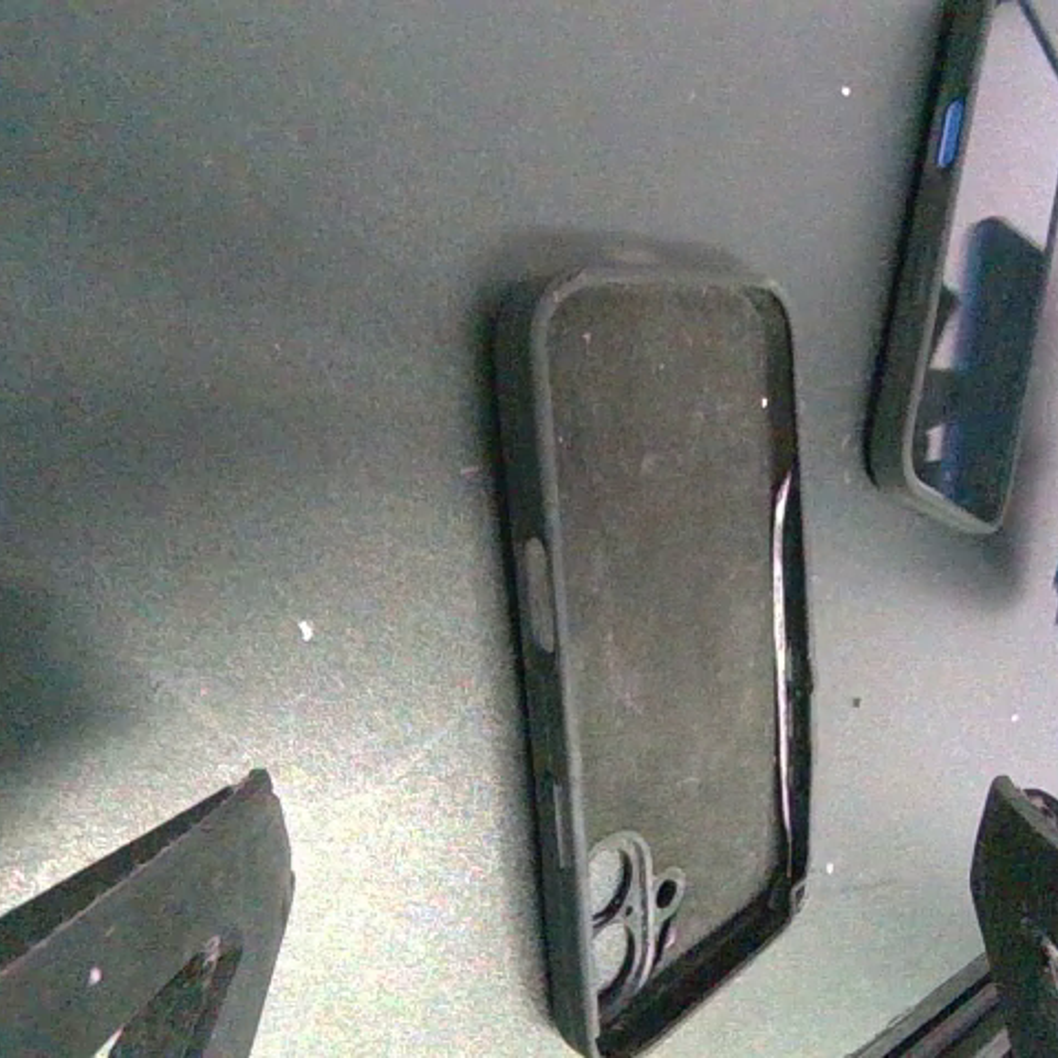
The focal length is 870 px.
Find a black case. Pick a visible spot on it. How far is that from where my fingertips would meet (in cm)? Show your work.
Where the fingertips would meet: at (631, 834), depth ≈ 9.6 cm
Black case: at (660, 776), depth ≈ 18.2 cm
Ahead = object depth − fingertip depth = 18.2 − 9.6 = 8.6 cm
Right of the fingertips ≈ 0.7 cm
Down from the fingertips ≈ 1.8 cm
Total distance = √(ahead² + right² + down²) = √(8.6² + 0.7² + 1.8²) = 8.8 cm
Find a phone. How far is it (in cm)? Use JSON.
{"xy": [968, 292], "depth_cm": 23.8}
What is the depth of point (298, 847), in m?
0.126
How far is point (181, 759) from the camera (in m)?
0.113
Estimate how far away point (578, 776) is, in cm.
15.1
